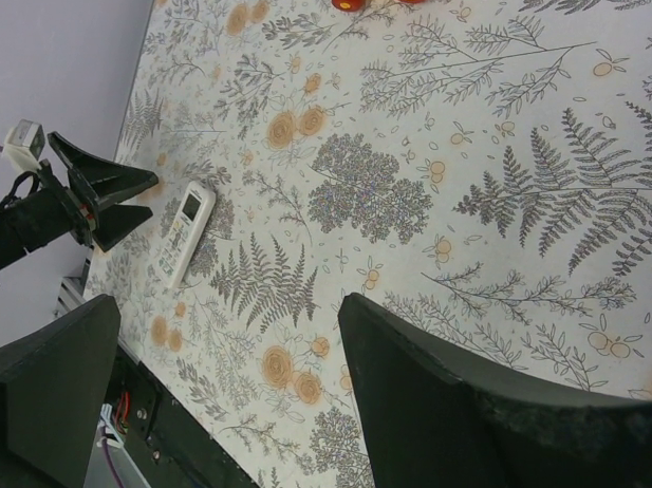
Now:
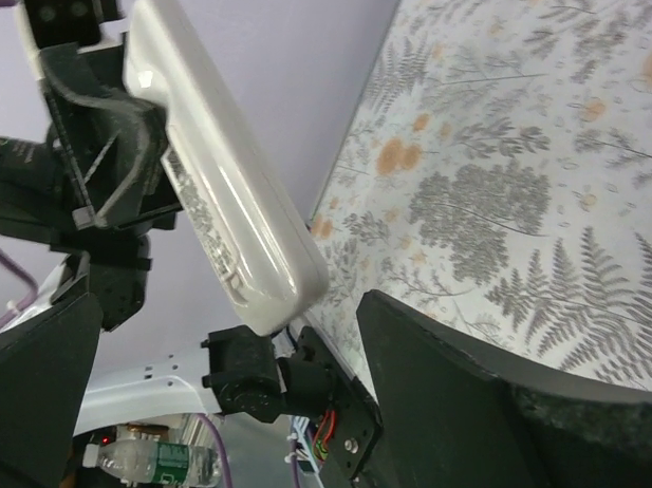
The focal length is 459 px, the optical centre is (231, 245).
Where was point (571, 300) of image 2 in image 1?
[248, 279]
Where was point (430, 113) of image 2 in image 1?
[167, 153]
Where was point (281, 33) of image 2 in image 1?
[43, 80]
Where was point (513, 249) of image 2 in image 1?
[220, 251]
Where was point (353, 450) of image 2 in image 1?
[143, 417]
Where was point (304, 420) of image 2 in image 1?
[108, 408]
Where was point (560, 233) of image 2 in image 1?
[241, 237]
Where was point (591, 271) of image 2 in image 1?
[255, 260]
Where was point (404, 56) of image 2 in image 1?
[146, 105]
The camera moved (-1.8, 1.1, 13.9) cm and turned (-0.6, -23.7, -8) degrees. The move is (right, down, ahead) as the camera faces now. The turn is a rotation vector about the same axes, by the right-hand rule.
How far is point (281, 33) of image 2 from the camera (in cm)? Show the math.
In image 1: (43, 80)
Lens distortion: small
With the camera's turn undone = (43, 80) rotated by (0.6, 23.7, 8) degrees = (265, 75)
Disparity in y = 75 - 33 = 42 px
Pixels from centre = 75 - 245 = -170 px
Depth = (focal length * move down - pixels from centre * move ahead) / disparity = (459 * 1.1 - (-170) * 13.9) / 42 = (504.9 - (-2363)) / 42 = 2867.9 / 42 = 68.3 cm
